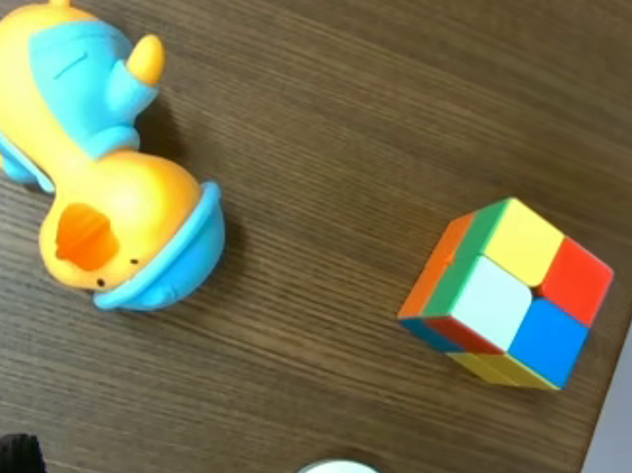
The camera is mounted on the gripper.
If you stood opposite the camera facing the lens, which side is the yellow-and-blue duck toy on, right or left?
right
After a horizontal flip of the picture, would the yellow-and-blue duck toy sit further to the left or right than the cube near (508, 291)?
right
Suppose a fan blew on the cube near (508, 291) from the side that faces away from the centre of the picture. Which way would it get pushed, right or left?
left
